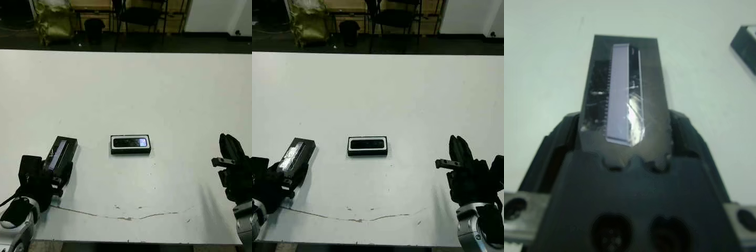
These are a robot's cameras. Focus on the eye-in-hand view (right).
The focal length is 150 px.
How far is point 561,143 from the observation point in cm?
7.7

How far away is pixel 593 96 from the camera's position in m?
0.102

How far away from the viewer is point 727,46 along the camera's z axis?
20.6cm

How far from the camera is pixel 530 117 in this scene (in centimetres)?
14.8

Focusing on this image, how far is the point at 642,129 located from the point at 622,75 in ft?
0.149

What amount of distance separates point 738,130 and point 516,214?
0.178m

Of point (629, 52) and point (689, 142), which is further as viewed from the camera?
point (629, 52)

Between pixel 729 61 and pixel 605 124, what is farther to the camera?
pixel 729 61

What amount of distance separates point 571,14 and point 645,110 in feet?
0.706

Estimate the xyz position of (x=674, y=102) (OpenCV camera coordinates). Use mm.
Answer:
(46, -24, 163)

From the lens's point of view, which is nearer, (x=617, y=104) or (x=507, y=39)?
(x=617, y=104)

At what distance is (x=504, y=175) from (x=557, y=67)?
122 mm

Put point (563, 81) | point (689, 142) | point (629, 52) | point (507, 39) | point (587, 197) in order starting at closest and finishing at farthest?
point (587, 197) → point (689, 142) → point (629, 52) → point (563, 81) → point (507, 39)

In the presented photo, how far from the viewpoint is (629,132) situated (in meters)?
0.090

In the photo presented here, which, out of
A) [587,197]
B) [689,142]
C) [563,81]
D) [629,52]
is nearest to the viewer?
[587,197]

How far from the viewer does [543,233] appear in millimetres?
38

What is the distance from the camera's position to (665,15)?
0.229m

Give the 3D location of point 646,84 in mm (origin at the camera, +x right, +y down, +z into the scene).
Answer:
(11, -29, 109)

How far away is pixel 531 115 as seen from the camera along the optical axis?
149 millimetres

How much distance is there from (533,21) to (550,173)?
242 millimetres

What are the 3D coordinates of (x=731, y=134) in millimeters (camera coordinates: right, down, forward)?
(96, 8, 151)

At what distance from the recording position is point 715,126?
0.154 metres

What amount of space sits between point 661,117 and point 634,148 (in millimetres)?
27
